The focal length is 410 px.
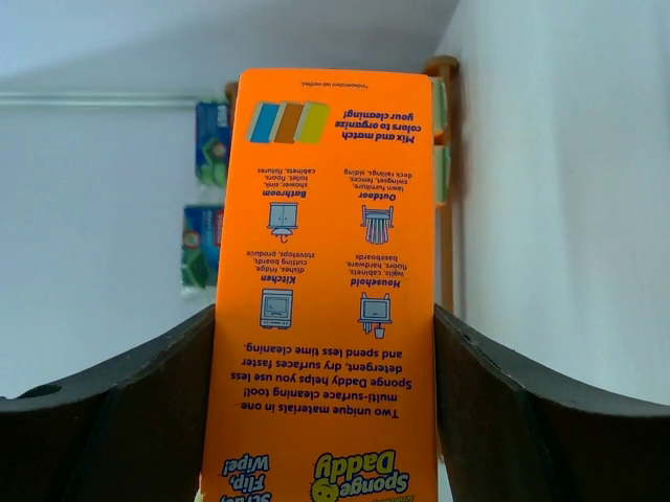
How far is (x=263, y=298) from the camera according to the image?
0.119 metres

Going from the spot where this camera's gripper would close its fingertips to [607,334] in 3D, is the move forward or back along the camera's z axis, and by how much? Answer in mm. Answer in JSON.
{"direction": "forward", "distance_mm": 92}

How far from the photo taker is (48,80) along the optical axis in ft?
2.422

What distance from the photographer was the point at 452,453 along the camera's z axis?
0.111m

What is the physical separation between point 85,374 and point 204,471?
0.045 m

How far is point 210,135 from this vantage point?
0.579 metres

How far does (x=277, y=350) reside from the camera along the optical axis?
0.381 ft

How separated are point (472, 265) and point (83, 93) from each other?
2.593 feet

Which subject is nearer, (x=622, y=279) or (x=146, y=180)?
(x=622, y=279)

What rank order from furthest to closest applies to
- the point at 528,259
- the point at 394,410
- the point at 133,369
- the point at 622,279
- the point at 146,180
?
the point at 146,180 > the point at 528,259 > the point at 622,279 > the point at 394,410 > the point at 133,369

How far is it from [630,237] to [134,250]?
77.4 cm

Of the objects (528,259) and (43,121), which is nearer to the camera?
(528,259)

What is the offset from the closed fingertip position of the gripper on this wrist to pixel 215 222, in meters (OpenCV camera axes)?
(-0.164, -0.065, 0.424)

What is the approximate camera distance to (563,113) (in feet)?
0.940

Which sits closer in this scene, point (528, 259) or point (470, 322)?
point (528, 259)

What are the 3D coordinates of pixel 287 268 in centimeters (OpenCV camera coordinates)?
(-1.4, 0.4, 12.1)

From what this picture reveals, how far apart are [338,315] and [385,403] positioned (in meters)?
0.028

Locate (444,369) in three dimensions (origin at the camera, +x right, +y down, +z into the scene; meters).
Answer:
(0.032, 0.034, 0.119)

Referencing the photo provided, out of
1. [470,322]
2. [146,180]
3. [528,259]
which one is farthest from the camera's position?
[146,180]

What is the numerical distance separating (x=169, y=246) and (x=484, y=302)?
590 millimetres

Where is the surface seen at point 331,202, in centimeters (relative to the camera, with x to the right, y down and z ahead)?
(-0.1, -1.6, 12.5)

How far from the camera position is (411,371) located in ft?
0.380

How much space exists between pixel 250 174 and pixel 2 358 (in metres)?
0.886

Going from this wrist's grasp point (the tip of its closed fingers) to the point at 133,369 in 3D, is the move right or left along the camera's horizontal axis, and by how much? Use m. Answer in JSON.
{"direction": "left", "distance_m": 0.038}

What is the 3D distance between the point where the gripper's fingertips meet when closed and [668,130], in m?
0.194

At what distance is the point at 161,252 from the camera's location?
2.544ft

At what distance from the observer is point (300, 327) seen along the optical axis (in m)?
0.117
